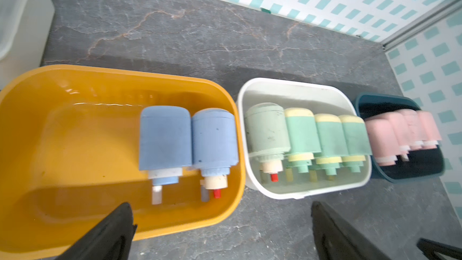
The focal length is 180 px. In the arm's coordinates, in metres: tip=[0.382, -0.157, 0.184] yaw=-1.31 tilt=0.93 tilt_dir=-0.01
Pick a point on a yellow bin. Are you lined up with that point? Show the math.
Yellow bin: at (44, 81)
Going straight down, the gripper lands at: (176, 204)
Offset right in the picture ≈ -0.155 m
Offset up in the picture ≈ 0.113 m
Picture right, in the arm's axes = (cos(yaw), sin(yaw)) = (cos(-1.31), sin(-1.31)) = (0.258, -0.966)
Picture up, in the arm's axes = (-sin(yaw), cos(yaw)) = (0.966, 0.258)
Move = offset right × picture right + offset up × picture up = -0.155 × (0.258, -0.966) + 0.113 × (0.966, 0.258) = (0.069, 0.179) m
New position = tip + move = (0.382, -0.157) + (0.069, 0.179) = (0.451, 0.022) m
Length of the move = √(0.069² + 0.179²) = 0.192 m
Lined up (within 0.02 m)? 0.192 ≥ 0.02, so no
